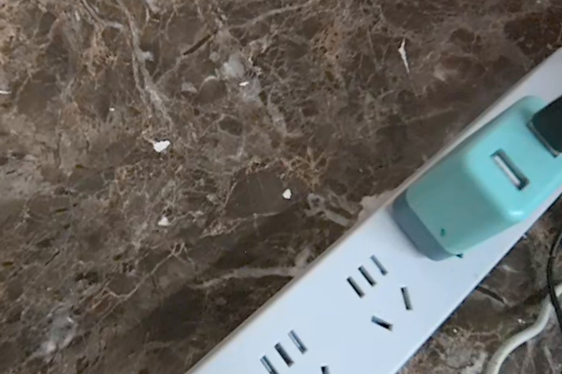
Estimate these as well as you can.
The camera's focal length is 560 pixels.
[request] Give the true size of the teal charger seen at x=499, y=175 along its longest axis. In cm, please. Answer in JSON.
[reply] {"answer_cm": 5.1}
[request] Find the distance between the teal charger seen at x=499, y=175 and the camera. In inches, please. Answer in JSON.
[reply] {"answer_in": 6.6}
